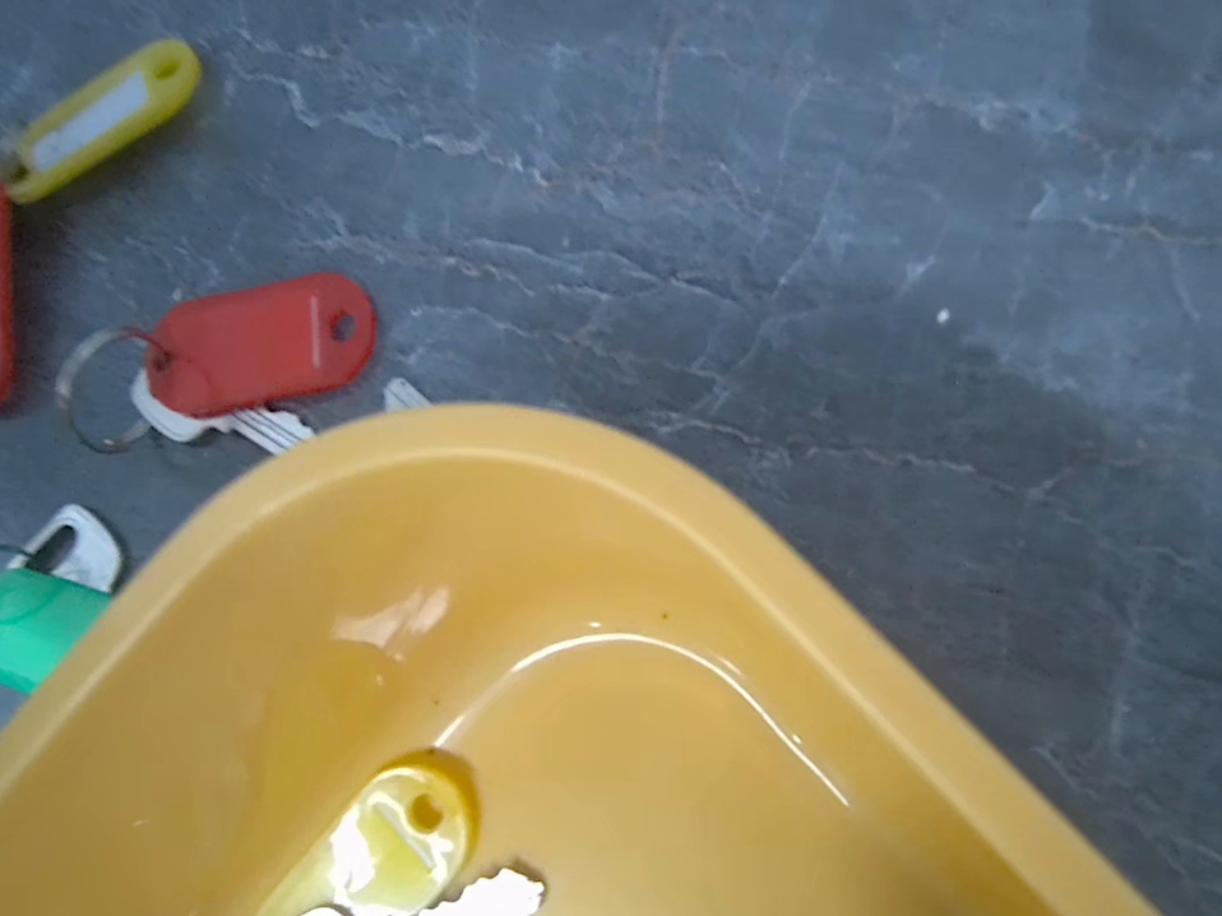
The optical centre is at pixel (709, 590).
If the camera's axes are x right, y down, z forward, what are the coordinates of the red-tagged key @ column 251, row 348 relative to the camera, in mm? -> (-87, -43, 169)
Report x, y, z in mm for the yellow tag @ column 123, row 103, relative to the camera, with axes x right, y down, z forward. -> (-119, -93, 178)
